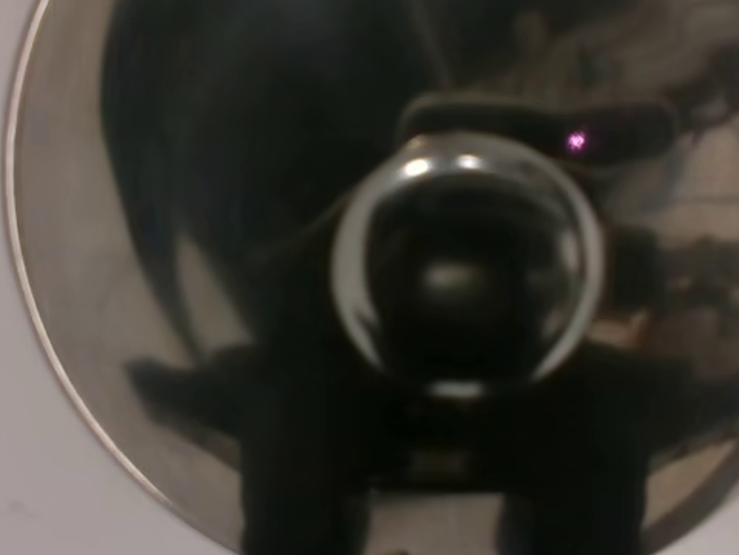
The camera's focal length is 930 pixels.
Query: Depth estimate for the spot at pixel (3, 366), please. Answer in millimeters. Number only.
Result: 363
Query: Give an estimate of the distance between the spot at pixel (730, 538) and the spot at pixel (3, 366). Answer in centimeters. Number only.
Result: 28.1
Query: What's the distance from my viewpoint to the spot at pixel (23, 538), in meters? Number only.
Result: 0.367
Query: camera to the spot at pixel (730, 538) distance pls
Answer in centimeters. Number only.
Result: 35.1
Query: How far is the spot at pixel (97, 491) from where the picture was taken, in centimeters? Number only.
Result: 36.6
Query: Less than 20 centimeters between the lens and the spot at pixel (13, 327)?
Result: No
